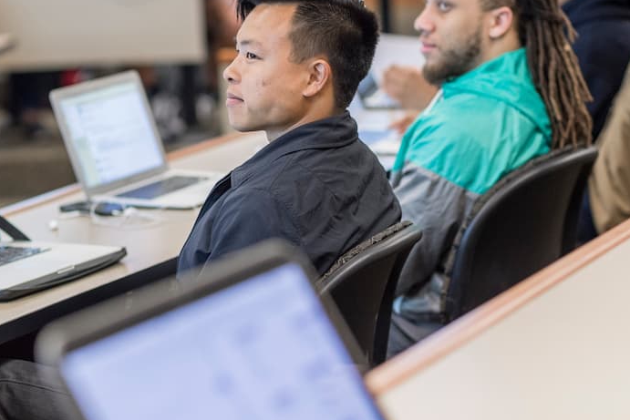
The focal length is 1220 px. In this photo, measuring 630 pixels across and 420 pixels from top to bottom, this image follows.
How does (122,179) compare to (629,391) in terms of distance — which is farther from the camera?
(122,179)

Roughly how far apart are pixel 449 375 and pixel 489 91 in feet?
4.54

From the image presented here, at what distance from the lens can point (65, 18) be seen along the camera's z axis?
5855mm

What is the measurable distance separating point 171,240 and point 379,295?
0.62 metres

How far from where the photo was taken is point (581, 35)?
3176mm

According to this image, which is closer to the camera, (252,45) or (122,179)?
(252,45)

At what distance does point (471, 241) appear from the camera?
7.19 ft

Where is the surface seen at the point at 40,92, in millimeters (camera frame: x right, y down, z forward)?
(-1422, -609, 6336)

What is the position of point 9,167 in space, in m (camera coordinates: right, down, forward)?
(-1.39, -0.20, 5.59)

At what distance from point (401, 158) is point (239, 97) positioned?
0.49 metres

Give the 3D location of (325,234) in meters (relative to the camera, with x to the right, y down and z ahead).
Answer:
(0.02, 0.04, 1.99)

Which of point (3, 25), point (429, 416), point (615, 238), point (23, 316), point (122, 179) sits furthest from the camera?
point (3, 25)

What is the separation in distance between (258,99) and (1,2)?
3906mm

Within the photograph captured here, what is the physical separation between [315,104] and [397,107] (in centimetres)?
130

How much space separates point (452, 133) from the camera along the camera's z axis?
8.00 ft

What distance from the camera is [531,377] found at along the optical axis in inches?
49.4

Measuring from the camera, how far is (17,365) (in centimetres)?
208

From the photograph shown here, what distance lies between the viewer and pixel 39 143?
19.9 ft

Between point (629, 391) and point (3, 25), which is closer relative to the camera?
point (629, 391)

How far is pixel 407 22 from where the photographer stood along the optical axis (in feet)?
24.2

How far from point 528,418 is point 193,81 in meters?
5.14

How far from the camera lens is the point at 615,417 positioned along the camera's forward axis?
118 centimetres

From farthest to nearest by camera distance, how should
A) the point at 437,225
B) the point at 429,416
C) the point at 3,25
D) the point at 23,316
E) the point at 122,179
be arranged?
the point at 3,25 > the point at 122,179 > the point at 437,225 > the point at 23,316 > the point at 429,416
